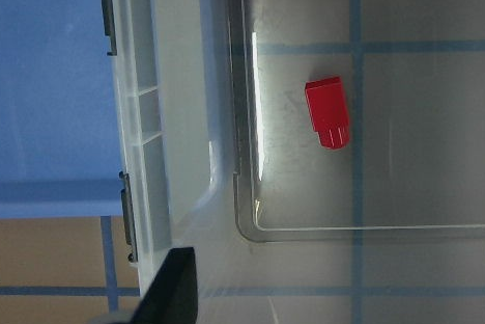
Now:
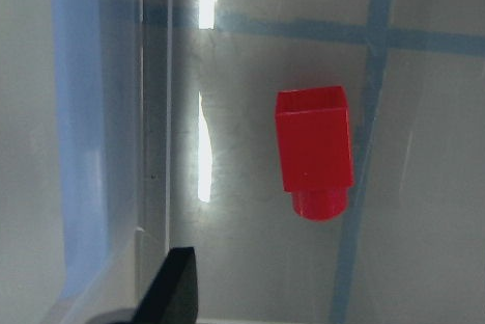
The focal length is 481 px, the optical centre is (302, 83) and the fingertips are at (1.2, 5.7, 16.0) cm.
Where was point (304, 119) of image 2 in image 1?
[320, 90]
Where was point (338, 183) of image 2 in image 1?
[342, 123]
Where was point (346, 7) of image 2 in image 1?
[337, 34]
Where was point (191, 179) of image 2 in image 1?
[263, 138]
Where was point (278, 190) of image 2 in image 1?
[311, 138]
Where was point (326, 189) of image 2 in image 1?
[336, 128]
